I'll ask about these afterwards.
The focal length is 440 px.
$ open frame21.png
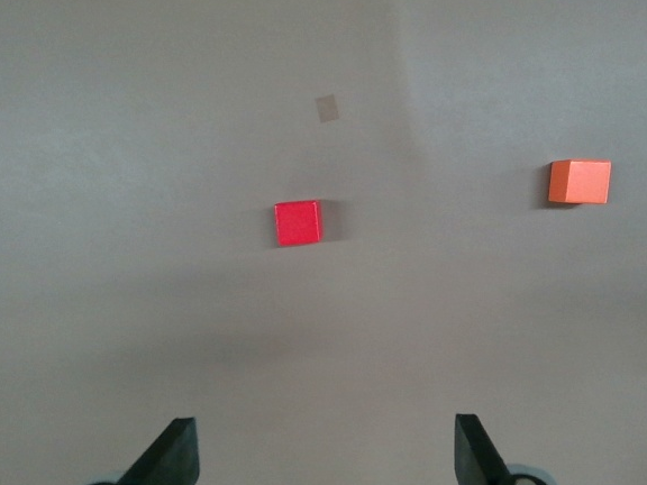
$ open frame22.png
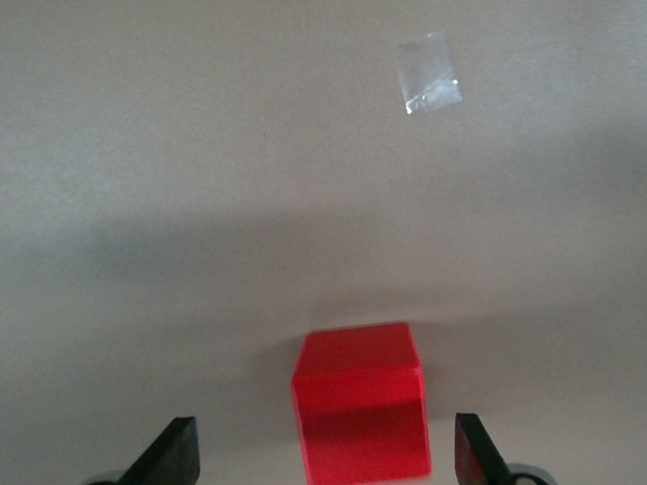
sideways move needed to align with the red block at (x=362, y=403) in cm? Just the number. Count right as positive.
1.3
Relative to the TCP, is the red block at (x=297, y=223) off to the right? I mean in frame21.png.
no
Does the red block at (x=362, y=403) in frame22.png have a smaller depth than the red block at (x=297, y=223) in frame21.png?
yes
